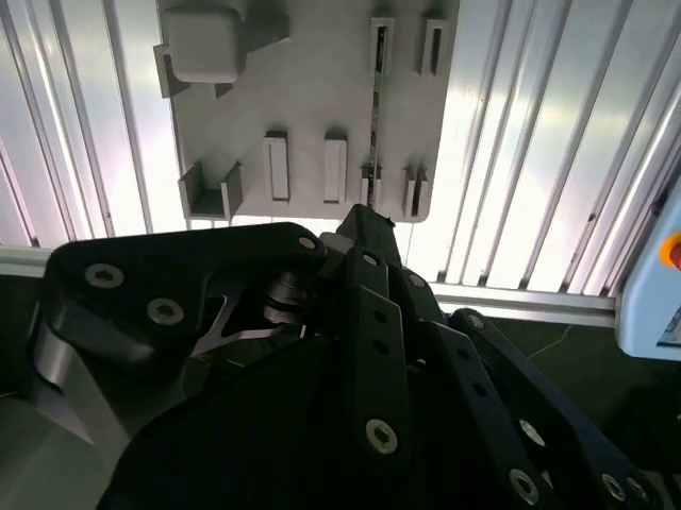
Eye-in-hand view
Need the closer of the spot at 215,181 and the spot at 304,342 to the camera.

The spot at 304,342.

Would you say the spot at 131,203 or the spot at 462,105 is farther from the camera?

The spot at 131,203.

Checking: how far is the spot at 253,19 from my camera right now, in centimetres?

Roughly 29 cm.

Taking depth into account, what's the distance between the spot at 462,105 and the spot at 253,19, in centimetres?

Roughly 16 cm.

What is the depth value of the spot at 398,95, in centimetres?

Roughly 31 cm.

